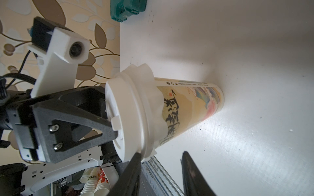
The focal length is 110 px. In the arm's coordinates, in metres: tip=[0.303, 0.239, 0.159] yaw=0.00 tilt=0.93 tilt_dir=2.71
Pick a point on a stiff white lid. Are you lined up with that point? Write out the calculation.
Stiff white lid: at (129, 110)
Where the gripper would land if lowered straight down: (228, 120)
Offset right in the picture ≈ -0.009 m
Offset up in the picture ≈ 0.041 m
Picture right, in the arm's axes = (cos(yaw), sin(yaw)) = (cos(0.00), sin(0.00)) = (1.000, 0.000)
Picture up, in the arm's axes = (-sin(yaw), cos(yaw)) = (0.000, 1.000)
Move = offset right × picture right + offset up × picture up = -0.009 × (1.000, 0.000) + 0.041 × (0.000, 1.000) = (-0.009, 0.041) m
Target = tip + move = (0.303, 0.239) + (-0.009, 0.041) = (0.294, 0.280) m
Distance to move = √((-0.009)² + 0.041²) = 0.042 m
Lined up (within 0.02 m)? 0.042 ≥ 0.02, so no
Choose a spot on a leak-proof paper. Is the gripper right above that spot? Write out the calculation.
Leak-proof paper: at (153, 88)
Where the gripper would land if lowered straight down: (228, 120)
Offset right in the picture ≈ -0.008 m
Offset up in the picture ≈ 0.056 m
Picture right, in the arm's axes = (cos(yaw), sin(yaw)) = (cos(0.00), sin(0.00)) = (1.000, 0.000)
Picture up, in the arm's axes = (-sin(yaw), cos(yaw)) = (0.000, 1.000)
Move = offset right × picture right + offset up × picture up = -0.008 × (1.000, 0.000) + 0.056 × (0.000, 1.000) = (-0.008, 0.056) m
Target = tip + move = (0.303, 0.239) + (-0.008, 0.056) = (0.295, 0.295) m
Distance to move = √((-0.008)² + 0.056²) = 0.057 m
Lined up (within 0.02 m)? 0.057 ≥ 0.02, so no
